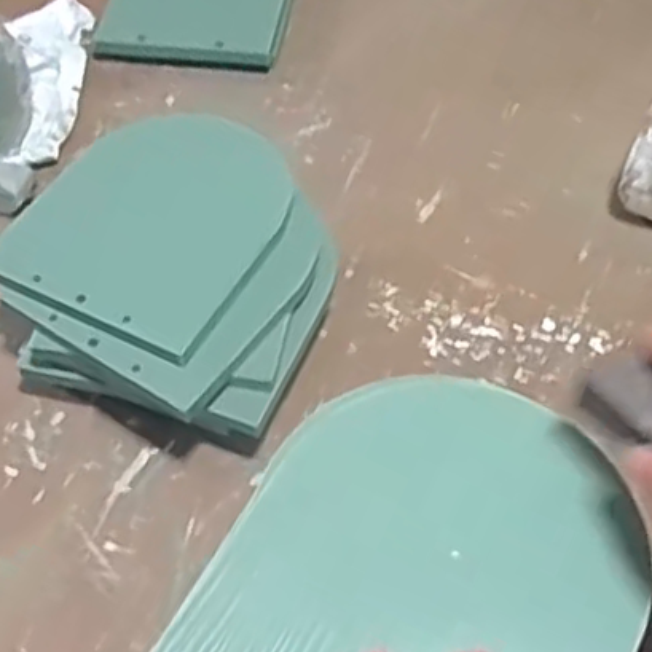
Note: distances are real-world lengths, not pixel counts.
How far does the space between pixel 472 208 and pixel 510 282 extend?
0.248 ft

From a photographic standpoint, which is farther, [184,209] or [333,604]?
[184,209]

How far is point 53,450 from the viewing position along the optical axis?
1.975ft

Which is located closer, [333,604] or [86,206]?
[333,604]

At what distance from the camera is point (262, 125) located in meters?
0.772

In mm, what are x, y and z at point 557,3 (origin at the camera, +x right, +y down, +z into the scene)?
(201, -279, 851)

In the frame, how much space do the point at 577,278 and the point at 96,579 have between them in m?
0.380

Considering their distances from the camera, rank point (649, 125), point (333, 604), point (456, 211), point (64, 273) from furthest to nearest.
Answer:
point (456, 211), point (649, 125), point (64, 273), point (333, 604)

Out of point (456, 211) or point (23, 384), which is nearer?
point (23, 384)

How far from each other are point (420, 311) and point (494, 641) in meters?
0.348

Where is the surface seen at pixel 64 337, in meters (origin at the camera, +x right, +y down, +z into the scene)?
(-0.154, 0.007, 0.569)

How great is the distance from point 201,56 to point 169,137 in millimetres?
205

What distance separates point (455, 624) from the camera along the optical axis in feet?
1.111

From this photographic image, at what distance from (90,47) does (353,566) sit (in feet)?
2.007

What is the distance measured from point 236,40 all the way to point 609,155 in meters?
0.320

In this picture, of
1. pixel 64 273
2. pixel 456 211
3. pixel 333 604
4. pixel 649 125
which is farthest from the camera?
pixel 456 211

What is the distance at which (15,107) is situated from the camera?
758 mm

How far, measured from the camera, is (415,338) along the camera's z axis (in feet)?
2.123

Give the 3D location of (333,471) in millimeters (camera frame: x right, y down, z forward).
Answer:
(3, 56, 369)

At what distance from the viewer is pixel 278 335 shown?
57.5 cm

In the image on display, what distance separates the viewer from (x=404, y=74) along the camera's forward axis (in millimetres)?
799

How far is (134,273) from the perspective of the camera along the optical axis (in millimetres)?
576

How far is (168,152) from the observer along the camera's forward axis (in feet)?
2.054
